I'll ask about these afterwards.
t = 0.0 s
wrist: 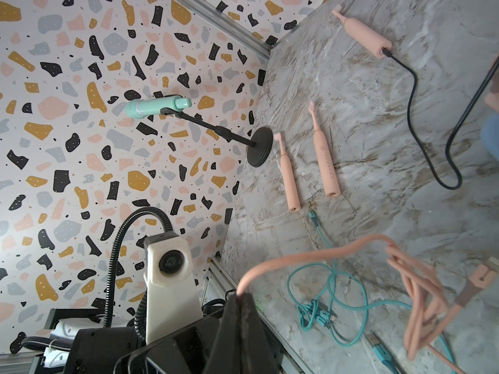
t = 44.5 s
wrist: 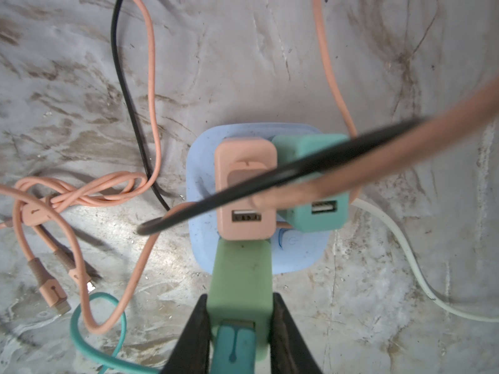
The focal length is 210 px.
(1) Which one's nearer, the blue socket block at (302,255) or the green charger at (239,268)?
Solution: The green charger.
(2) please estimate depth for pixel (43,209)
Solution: 13.0 cm.
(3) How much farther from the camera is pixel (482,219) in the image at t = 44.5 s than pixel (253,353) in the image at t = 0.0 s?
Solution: 14.2 cm.
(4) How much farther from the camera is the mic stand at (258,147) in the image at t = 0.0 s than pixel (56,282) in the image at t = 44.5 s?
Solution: 48.9 cm.
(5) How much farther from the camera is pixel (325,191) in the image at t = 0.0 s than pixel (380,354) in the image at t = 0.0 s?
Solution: 11.4 cm.
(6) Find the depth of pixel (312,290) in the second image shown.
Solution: 19.4 cm.
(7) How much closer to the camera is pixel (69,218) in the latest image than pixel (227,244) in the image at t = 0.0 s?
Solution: 52.4 cm.
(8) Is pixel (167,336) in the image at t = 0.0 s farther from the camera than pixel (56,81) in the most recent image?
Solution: Yes.
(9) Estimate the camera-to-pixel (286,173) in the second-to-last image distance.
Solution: 47.1 cm.
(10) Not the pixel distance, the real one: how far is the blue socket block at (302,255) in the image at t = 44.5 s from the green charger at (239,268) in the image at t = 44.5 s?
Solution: 7.6 cm.
